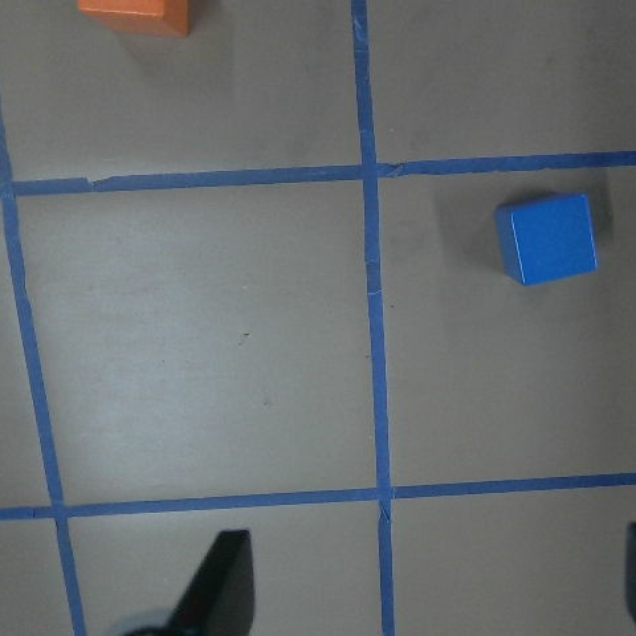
Let me know whether the blue block exceeds 4 centimeters in width. True or false? True.
